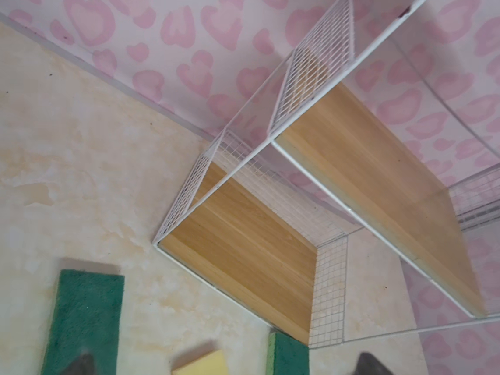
Question: Trimming one side off the image so that the dark green rectangular sponge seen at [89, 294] stays in, which side goes, the right or left?
Answer: right

Question: Mirror this picture across its horizontal midline: is the dark green rectangular sponge now left or right of centre?
Answer: left

